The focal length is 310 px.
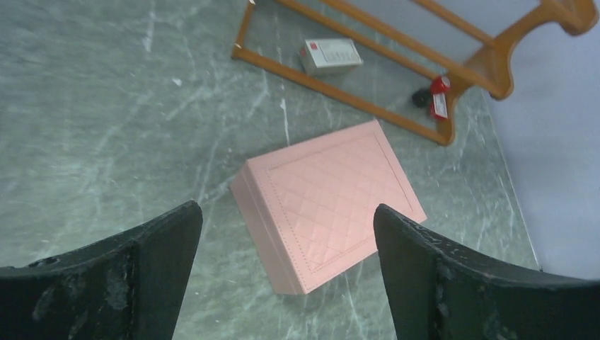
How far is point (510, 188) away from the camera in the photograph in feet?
2.460

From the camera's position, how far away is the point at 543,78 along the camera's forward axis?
751mm

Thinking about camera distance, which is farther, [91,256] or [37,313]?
[91,256]

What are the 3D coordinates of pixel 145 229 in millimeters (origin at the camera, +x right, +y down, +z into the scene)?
(-53, 20, 105)

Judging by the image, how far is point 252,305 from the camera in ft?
1.372

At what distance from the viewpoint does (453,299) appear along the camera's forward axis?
7.3 cm

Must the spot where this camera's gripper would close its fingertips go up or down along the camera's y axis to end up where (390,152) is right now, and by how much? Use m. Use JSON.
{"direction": "up", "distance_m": 0.047}

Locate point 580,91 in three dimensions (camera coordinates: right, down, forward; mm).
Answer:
(637, -183, 685)

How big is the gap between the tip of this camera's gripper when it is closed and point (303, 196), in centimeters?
23.4

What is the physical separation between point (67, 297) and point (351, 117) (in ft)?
1.897

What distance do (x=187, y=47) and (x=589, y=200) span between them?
0.879m

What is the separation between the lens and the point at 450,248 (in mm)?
91

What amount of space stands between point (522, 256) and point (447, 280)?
0.786 meters

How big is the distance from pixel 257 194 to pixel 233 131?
159 mm

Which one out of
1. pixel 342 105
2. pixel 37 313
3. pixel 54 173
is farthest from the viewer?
pixel 342 105

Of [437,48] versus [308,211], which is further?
[437,48]

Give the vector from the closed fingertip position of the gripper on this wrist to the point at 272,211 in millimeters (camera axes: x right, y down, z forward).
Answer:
(-26, 29, 211)

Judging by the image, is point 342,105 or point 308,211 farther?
point 342,105

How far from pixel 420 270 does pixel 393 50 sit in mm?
718

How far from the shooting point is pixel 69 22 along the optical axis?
17.34 inches

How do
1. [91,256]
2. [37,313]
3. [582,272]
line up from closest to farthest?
[37,313] → [91,256] → [582,272]

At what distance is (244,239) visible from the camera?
443 millimetres

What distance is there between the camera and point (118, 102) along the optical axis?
0.432 m

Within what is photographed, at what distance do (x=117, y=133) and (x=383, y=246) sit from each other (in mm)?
415

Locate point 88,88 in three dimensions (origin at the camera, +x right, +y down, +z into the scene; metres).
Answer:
(-0.294, -0.117, 0.421)

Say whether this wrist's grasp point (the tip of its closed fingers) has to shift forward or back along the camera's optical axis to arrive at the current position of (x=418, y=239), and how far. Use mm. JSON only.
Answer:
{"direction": "back", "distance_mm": 52}

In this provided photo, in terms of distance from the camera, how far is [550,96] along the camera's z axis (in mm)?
737
